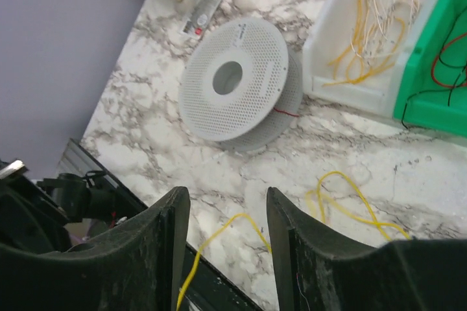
Ignoring sideways offset, the white bin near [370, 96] is ahead of the fingertips along the approach axis by 18.5 cm.
For the fingers to line up with the white perforated spool near [274, 124], the hand should shift 6.4 cm right.
Along the tool axis, the white perforated spool near [274, 124] sits beyond the tool tip by 23.8 cm.
Measured against the claw, the white bin lies right.
